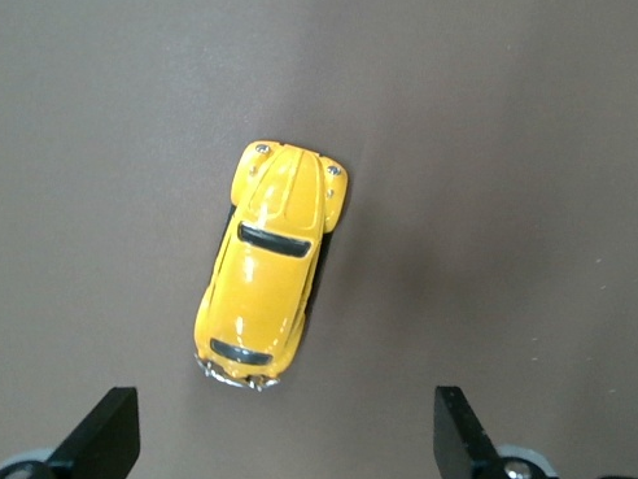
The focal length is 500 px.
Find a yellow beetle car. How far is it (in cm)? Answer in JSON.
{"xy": [287, 187], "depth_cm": 20.4}
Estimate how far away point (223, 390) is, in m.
0.241
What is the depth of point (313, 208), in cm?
20.6
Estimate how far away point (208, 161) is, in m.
0.228
